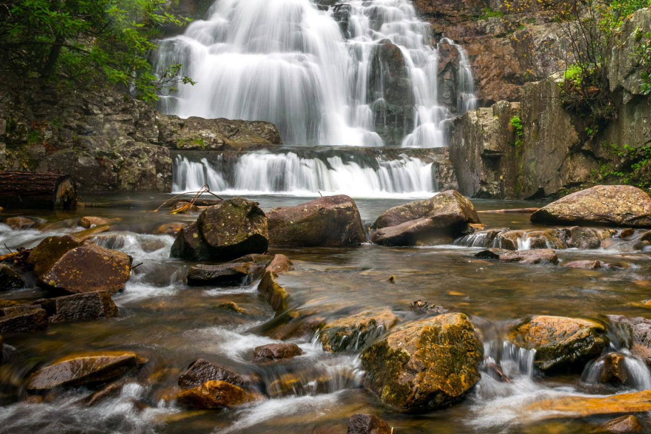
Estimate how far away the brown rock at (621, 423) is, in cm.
272.5
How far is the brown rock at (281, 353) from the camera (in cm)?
366.0
